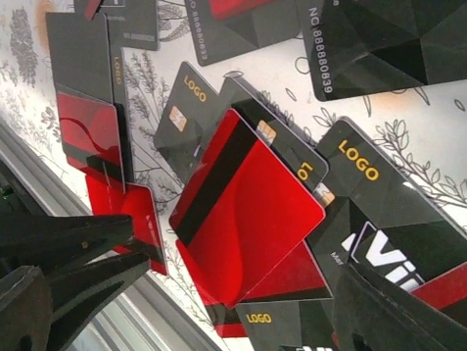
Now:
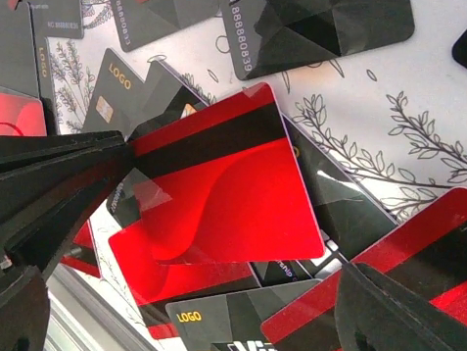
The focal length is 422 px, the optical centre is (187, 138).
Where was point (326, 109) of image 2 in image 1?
[409, 134]
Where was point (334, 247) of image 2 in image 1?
[411, 268]
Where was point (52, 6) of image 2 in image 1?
[128, 18]
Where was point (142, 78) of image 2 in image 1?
[217, 92]
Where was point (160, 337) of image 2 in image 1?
[227, 336]
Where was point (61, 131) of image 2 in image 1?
[133, 136]
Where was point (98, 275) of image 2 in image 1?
[165, 272]
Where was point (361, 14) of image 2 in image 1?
[452, 45]
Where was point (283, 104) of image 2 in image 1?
[363, 127]
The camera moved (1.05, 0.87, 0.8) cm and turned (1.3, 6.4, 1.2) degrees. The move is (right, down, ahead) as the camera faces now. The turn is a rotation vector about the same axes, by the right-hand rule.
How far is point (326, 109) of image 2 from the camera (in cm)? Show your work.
In image 1: (409, 134)
Lens distortion: small
Without the rotation = (409, 134) rotated by (-1.3, -6.4, -1.2) degrees = (352, 140)
Shift in y = 140 - 109 = 31 px
Pixels from centre = 140 - 138 = 2 px
Depth = (focal length * move down - pixels from centre * move ahead) / shift = (422 * 0.87 - 2 * 0.8) / 31 = (367.14 - 1.6) / 31 = 365.54 / 31 = 11.8 cm
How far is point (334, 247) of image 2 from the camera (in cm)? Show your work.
In image 1: (411, 268)
Lens distortion: small
Without the rotation = (411, 268) rotated by (-1.3, -6.4, -1.2) degrees = (358, 268)
Shift in x = 358 - 334 = 24 px
Pixels from centre = 358 - 187 = 171 px
Depth = (focal length * move right - pixels from centre * move ahead) / shift = (422 * 1.05 - 171 * 0.8) / 24 = (443.1 - 136.8) / 24 = 306.3 / 24 = 12.8 cm
